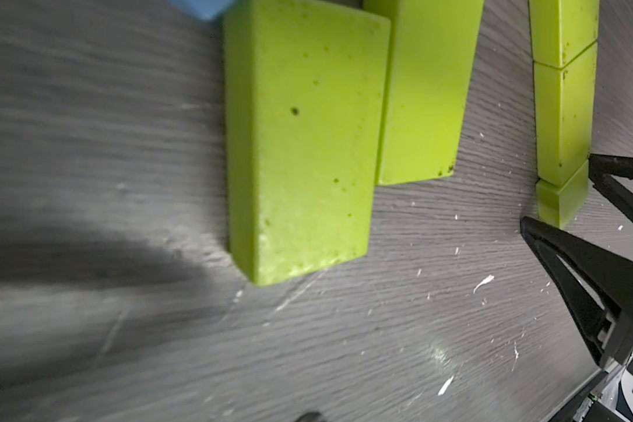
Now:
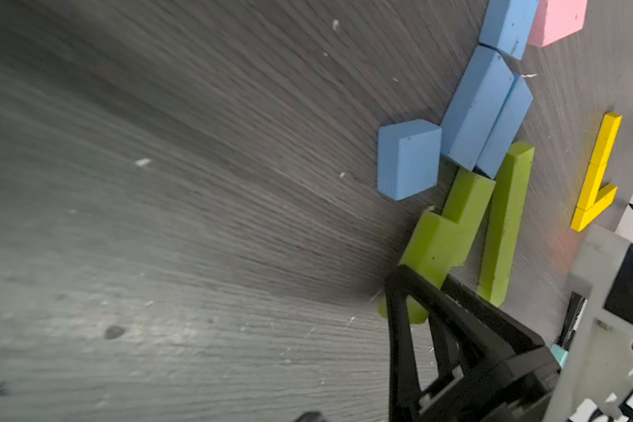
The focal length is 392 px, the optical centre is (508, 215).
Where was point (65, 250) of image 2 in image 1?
out of view
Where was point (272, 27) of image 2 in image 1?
out of view
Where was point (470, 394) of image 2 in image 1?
moved
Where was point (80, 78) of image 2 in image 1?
out of view
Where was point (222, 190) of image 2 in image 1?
out of view
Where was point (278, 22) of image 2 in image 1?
out of view
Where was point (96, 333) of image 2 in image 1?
out of view
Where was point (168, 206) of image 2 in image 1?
out of view
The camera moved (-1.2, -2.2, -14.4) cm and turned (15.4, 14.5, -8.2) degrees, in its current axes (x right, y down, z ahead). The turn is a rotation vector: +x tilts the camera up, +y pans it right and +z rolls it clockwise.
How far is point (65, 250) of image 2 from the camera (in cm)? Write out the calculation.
Match in image 1: out of view, so can't triangulate
Estimated depth ≈ 10.4 cm
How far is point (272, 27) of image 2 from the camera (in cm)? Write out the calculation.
Match in image 1: out of view, so can't triangulate
Estimated depth ≈ 12.6 cm
